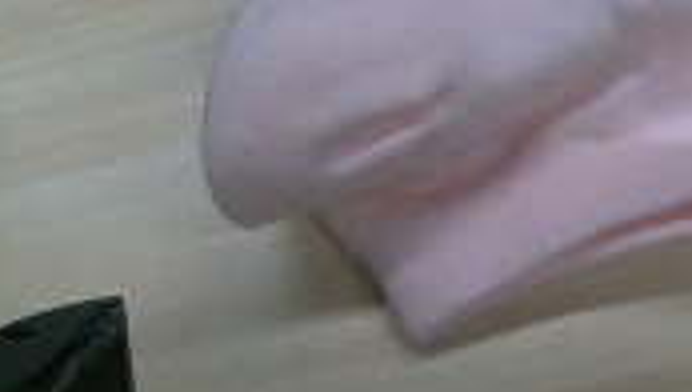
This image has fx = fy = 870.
Between pixel (58, 110) and pixel (354, 346), how far is it in mm? Tell me briefly.
Between pixel (354, 346) and pixel (58, 110), the distance is 60 mm.

how far apart pixel (362, 98) and pixel (142, 58)
Measure in mm. Tell me briefly.
Going straight from pixel (362, 98) to pixel (142, 58) covers 47 mm.

At what distance from the camera does pixel (54, 106) appear in mm? Tell me briefly.
The camera is separated from pixel (54, 106) by 147 mm.

Pixel (294, 122) or pixel (58, 110), which one's closer? Answer in a sentence.
Between pixel (58, 110) and pixel (294, 122), the one that comes first in depth is pixel (294, 122).

Let me know the depth of pixel (362, 98). Measure in mm. Tell me briefly.
The scene depth at pixel (362, 98) is 117 mm.

If I'm looking through this camera, how far away is pixel (142, 58) in mm? Answer in a sentence.
As far as I can tell, pixel (142, 58) is 148 mm from the camera.

Depth reading at pixel (354, 346) in mm? Tell me briefly.
From the lens, pixel (354, 346) is about 130 mm away.

